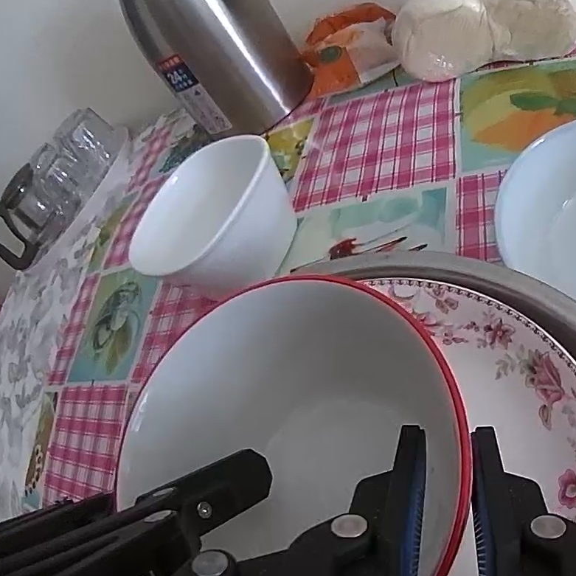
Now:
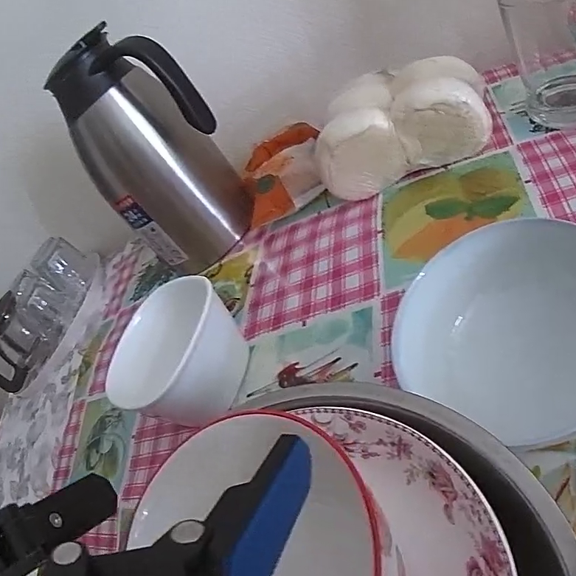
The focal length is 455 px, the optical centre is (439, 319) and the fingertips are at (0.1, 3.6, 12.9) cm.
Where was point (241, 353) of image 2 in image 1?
[288, 225]
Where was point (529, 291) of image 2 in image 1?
out of view
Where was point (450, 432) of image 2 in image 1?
[566, 321]
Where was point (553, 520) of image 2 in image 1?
out of view
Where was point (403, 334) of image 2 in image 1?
[504, 211]
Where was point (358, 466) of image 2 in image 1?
[444, 353]
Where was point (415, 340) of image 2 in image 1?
[516, 219]
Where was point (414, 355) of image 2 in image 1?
[514, 235]
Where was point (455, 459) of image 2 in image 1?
[570, 351]
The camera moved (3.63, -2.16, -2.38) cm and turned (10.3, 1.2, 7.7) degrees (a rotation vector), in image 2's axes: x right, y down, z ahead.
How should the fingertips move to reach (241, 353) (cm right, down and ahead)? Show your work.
Match in image 1: (288, 225)
Lens distortion: too large to triangulate
Depth ≈ 30.7 cm
Right of the camera ≈ -14.4 cm
Down from the camera ≈ 2.5 cm
Offset = (right, down, depth) − fingertips = (-14.4, 2.5, 30.7) − (0.1, 3.6, 12.9) = (-14.5, -1.1, 17.8) cm
Would the fingertips close on that exact spot? no
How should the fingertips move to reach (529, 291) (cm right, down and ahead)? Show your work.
Match in image 1: out of view, so can't triangulate
Depth ≈ 22.6 cm
Right of the camera = (x − centre x) × depth ÷ focal length = (529 − 439) × 22.6 ÷ 455 = 4.5 cm
Down from the camera = (y − centre y) × depth ÷ focal length = (291 − 319) × 22.6 ÷ 455 = -1.4 cm
Offset = (right, down, depth) − fingertips = (4.5, -1.4, 22.6) − (0.1, 3.6, 12.9) = (4.4, -5.0, 9.7) cm
Would the fingertips close on that exact spot? no
